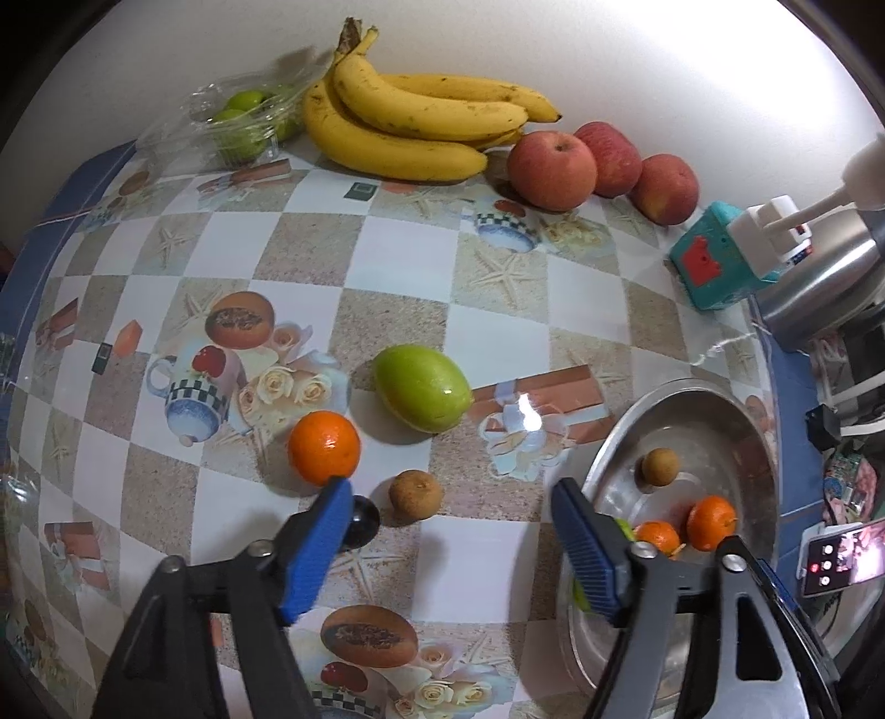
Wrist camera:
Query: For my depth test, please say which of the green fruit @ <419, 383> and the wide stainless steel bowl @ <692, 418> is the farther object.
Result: the wide stainless steel bowl
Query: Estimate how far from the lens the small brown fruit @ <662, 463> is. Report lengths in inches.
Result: about 7.1 in
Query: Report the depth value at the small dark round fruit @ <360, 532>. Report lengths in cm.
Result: about 14.4 cm
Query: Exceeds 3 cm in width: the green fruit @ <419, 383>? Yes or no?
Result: yes
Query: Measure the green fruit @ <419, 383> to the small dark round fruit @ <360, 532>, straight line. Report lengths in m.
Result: about 0.075 m
